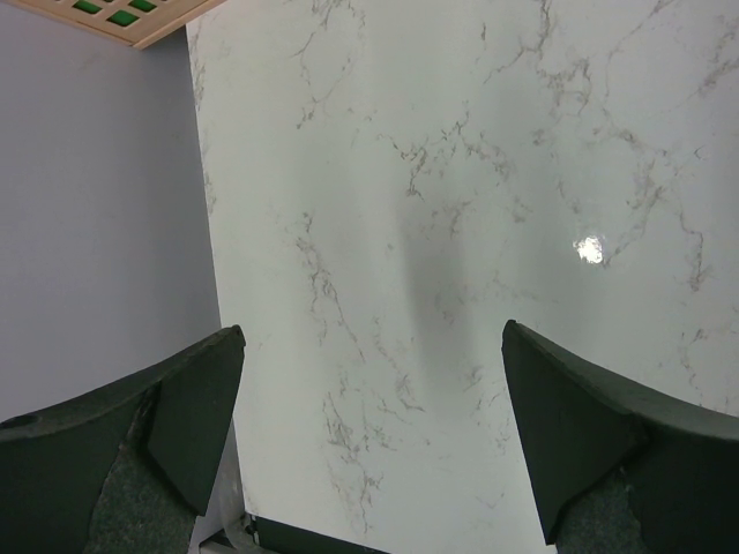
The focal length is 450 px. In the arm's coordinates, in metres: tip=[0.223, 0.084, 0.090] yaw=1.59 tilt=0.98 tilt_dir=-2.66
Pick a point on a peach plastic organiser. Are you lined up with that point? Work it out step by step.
Peach plastic organiser: at (136, 23)
Going straight down, the gripper lands at: (467, 310)
Offset right in the picture ~ -0.230 m
Offset up in the picture ~ 0.190 m
Picture right, in the arm's axes = (cos(yaw), sin(yaw)) = (cos(1.59), sin(1.59)) = (-0.019, 1.000)
Picture up, in the arm's axes = (-sin(yaw), cos(yaw)) = (-1.000, -0.019)
Move = offset right * picture right + offset up * picture up = -0.230 * (-0.019, 1.000) + 0.190 * (-1.000, -0.019) = (-0.186, -0.234) m
Goal = tip + move = (0.223, 0.084) + (-0.186, -0.234) = (0.037, -0.150) m
Length of the move = sqrt((-0.186)**2 + (-0.234)**2) = 0.299 m
Lined up (within 0.02 m)? 0.299 >= 0.02, so no
